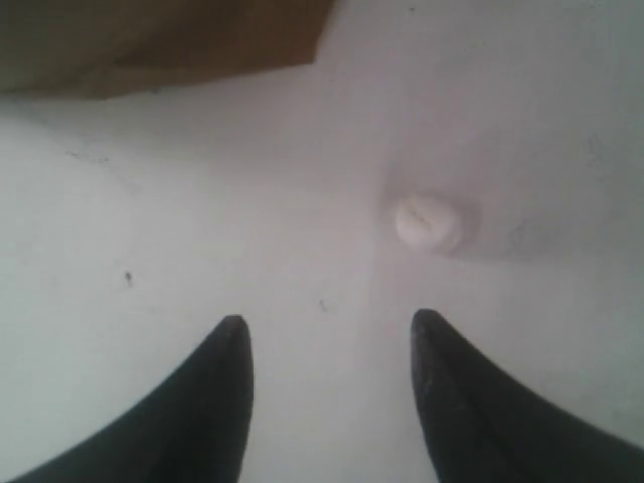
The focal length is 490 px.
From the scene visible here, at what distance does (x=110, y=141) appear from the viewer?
187 millimetres

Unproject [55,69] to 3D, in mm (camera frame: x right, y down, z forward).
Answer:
(-70, -40, 132)

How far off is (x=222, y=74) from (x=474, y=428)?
0.142 meters

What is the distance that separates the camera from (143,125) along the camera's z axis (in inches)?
7.32

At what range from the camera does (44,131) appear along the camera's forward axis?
18.9cm

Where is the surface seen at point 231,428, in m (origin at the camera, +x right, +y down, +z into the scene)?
(-0.015, 0.036, 0.086)

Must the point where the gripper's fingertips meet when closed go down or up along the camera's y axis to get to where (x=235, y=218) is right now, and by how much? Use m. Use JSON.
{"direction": "up", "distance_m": 0.034}

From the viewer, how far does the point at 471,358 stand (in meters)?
0.092

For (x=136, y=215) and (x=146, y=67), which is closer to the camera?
(x=146, y=67)

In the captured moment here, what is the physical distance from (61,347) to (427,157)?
0.153 meters

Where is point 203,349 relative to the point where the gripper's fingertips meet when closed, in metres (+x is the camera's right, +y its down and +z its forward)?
(-0.025, -0.008, -0.021)

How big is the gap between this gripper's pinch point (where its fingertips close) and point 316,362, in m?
0.064

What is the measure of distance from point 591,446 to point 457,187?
119 mm

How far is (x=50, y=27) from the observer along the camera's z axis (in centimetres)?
10.7

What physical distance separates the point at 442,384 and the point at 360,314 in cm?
9.4

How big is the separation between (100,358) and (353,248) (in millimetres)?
104

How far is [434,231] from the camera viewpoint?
176 millimetres

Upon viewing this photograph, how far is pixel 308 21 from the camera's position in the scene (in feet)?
0.547

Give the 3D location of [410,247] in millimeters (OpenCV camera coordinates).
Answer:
(32, 10, 177)

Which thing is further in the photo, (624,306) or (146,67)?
(624,306)

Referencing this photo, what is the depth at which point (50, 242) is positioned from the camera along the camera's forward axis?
0.190 m

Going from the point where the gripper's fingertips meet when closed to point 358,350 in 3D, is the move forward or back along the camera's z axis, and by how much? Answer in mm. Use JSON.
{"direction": "forward", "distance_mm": 59}

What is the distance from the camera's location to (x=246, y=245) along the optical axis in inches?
7.20

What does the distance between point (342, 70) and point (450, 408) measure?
13.0cm
